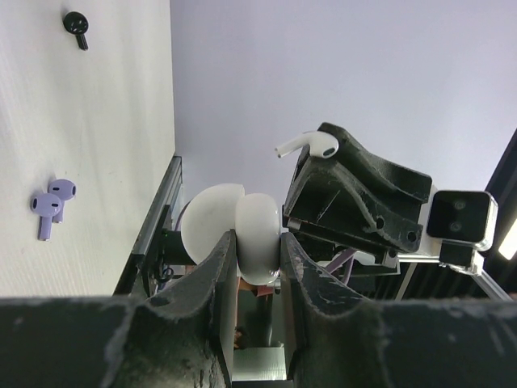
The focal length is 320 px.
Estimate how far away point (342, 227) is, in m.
0.227
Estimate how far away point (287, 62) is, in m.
0.723
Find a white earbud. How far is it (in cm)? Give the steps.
Position in the image: (324, 145)
Edge pixels: (283, 143), (338, 144)
Span in the image = √((338 - 283)² + (144 - 143)²) = 55 px
True span ≈ 2.8 cm
Depth = focal length × true span / span in the image = 320 × 2.8 / 55 = 16.3 cm
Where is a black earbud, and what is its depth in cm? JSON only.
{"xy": [74, 22], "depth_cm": 22.8}
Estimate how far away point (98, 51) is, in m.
0.288
